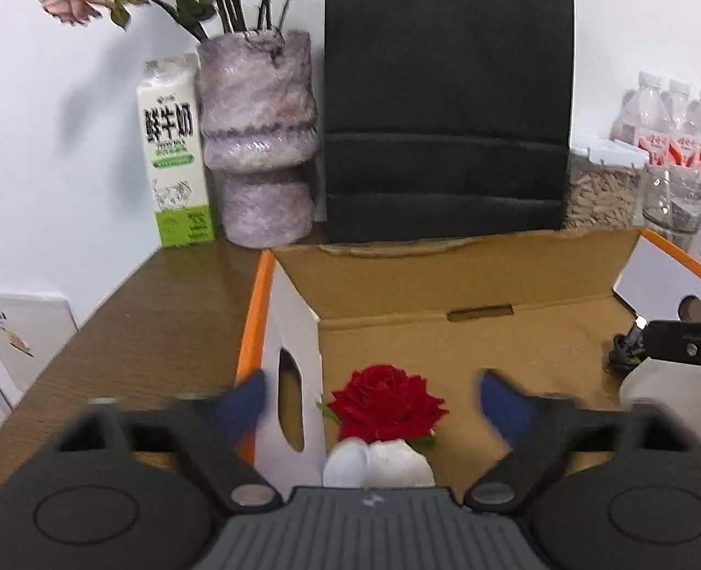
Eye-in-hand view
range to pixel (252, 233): 45 cm.
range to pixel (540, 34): 31 cm.
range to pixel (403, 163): 40 cm.
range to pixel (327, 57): 36 cm.
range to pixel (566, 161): 37 cm.
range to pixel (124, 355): 30 cm.
